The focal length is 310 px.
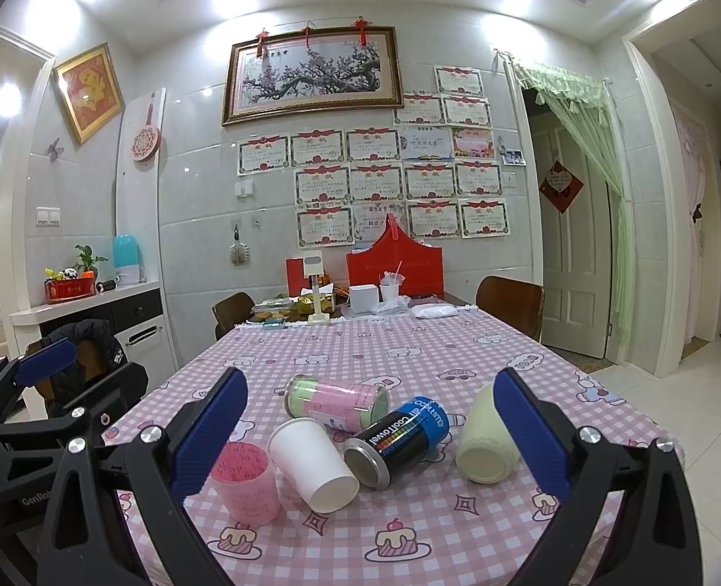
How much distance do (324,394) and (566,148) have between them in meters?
2.50

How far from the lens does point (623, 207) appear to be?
4.802ft

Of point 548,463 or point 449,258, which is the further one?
point 449,258

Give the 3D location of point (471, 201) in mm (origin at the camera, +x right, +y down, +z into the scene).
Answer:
(575, -470, 1479)

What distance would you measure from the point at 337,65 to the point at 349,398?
1661 mm

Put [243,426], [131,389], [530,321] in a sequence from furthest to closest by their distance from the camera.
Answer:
[530,321]
[243,426]
[131,389]

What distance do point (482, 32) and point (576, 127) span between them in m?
0.85

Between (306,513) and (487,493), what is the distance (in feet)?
0.59

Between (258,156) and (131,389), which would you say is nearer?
(131,389)

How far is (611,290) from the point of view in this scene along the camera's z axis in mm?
1718

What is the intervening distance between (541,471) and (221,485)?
0.824 feet

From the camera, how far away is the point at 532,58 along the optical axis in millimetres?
1320

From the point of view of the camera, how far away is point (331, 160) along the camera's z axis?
4.707ft

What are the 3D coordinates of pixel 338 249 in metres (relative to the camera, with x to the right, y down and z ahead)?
(-0.107, -0.211, 1.504)

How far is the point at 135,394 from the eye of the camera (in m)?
0.12

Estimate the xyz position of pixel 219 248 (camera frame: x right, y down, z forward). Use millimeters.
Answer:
(-740, -229, 1488)

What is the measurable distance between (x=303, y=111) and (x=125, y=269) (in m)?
1.27

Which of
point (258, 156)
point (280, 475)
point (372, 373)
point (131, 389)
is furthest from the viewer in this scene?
point (258, 156)

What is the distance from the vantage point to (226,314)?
1.06 meters

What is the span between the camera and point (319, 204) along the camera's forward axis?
4.817 feet

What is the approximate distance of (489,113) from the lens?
54.96 inches

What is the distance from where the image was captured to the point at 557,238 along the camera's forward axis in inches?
82.60

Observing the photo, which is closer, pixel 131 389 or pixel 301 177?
pixel 131 389
